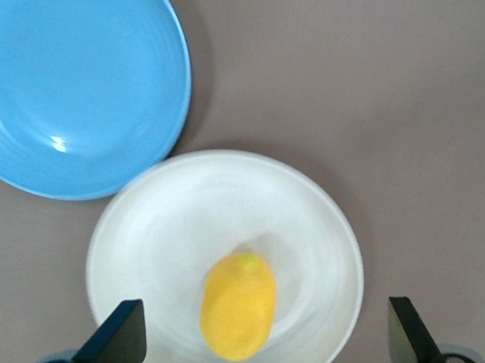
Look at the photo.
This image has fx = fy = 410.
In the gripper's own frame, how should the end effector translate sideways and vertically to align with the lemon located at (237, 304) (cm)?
2.9 centimetres to the left, 6.5 centimetres down
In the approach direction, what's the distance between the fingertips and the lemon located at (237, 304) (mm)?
129 millimetres
